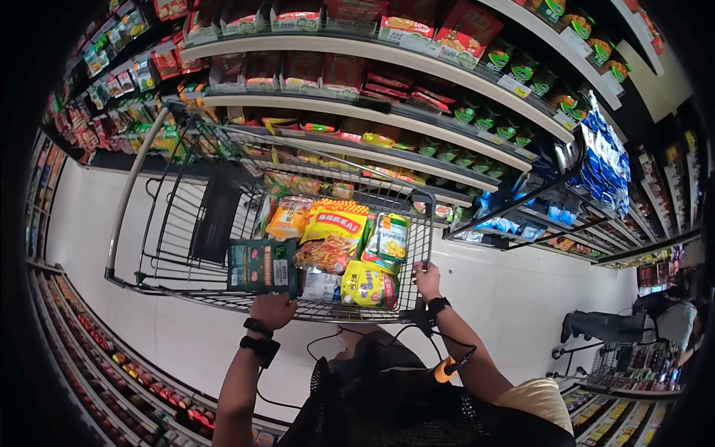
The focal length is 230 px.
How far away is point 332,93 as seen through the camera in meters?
0.558

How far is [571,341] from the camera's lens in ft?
4.425

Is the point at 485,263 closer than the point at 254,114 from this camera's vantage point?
No

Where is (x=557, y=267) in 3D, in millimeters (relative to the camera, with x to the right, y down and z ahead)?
(1541, 319, 1419)

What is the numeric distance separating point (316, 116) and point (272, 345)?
0.692m

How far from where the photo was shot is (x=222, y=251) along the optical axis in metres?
0.618

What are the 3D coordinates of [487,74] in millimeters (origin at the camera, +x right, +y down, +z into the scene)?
(285, -382, 416)

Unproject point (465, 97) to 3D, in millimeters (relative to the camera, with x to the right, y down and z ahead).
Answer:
(257, -366, 520)

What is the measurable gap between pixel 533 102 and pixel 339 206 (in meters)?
0.721

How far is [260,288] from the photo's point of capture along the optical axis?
682mm

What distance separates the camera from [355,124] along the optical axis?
0.727 meters

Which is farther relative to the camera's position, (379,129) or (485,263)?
(485,263)

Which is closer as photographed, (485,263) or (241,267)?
(241,267)

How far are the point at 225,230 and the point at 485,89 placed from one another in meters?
0.845

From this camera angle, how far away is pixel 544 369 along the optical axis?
134.6cm

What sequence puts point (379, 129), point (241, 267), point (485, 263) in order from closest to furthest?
point (241, 267), point (379, 129), point (485, 263)

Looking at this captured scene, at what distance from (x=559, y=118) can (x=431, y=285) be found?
1.985ft

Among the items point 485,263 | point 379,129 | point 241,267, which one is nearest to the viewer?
point 241,267

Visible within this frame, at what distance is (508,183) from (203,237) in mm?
1141

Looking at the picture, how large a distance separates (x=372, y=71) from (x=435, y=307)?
603 mm

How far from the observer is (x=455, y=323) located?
411mm

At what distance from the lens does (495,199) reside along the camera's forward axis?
3.127 feet

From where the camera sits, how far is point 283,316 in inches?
16.91
